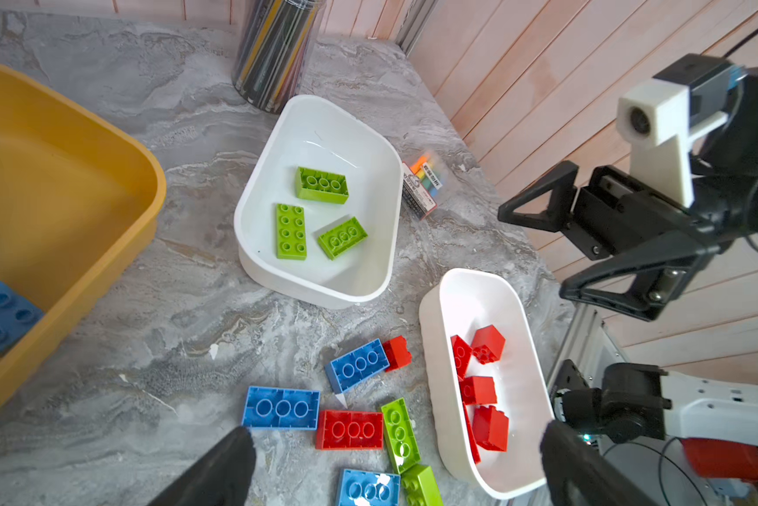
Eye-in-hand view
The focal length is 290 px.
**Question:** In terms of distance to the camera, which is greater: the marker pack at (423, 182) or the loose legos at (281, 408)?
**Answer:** the marker pack

